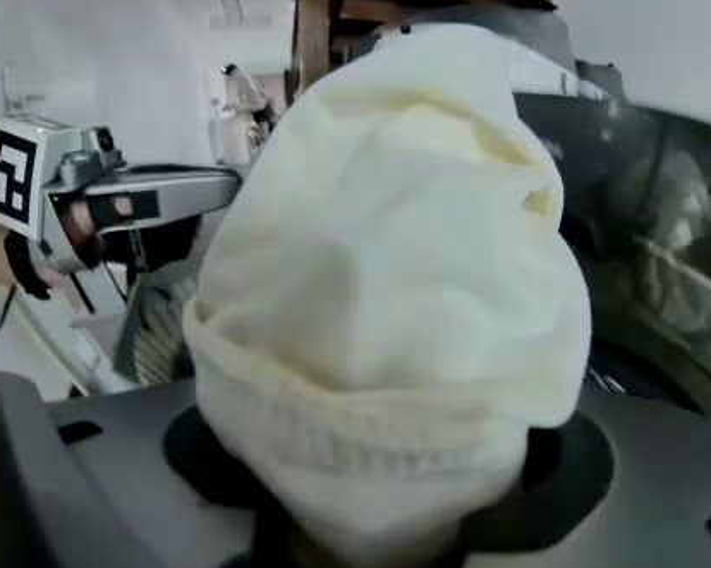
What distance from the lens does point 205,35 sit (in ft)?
8.597

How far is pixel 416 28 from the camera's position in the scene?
38.4 cm

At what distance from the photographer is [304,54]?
1032mm

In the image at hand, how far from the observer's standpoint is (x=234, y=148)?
132.94 inches

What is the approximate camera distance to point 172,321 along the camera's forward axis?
2.309 feet

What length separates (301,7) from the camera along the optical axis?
87.2 cm

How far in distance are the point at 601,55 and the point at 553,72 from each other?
110.2 centimetres

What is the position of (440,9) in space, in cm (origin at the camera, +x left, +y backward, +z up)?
(-16.8, -34.2, 58.0)

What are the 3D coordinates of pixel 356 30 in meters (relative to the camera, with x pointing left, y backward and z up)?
(0.040, -1.077, 1.471)

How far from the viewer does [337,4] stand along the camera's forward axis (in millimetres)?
841

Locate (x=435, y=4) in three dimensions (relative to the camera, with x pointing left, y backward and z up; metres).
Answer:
(-0.412, -0.894, 1.566)

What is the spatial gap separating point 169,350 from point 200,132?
337.0cm

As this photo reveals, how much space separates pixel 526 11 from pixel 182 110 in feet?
10.562

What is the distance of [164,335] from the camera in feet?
2.180

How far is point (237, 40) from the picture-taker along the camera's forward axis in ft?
11.623
